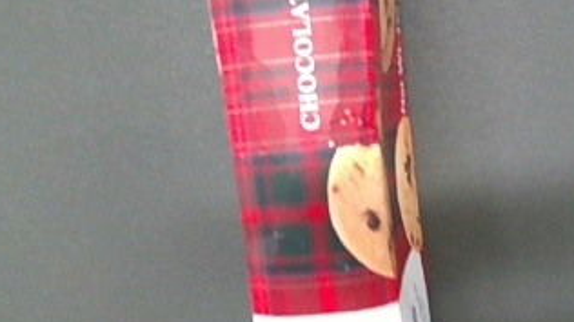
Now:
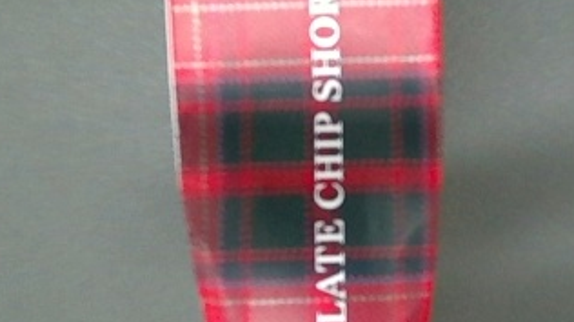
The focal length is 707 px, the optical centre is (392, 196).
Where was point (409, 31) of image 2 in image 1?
moved
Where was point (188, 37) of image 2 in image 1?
moved
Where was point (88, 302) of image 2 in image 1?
[200, 97]
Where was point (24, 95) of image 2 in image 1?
out of view
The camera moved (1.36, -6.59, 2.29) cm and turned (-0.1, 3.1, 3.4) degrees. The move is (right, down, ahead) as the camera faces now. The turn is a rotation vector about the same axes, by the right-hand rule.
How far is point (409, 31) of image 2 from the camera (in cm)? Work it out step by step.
Match in image 1: it moved, so can't triangulate
Estimated depth ≈ 9.7 cm
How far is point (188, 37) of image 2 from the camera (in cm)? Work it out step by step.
Match in image 1: it moved, so can't triangulate
Estimated depth ≈ 9.5 cm
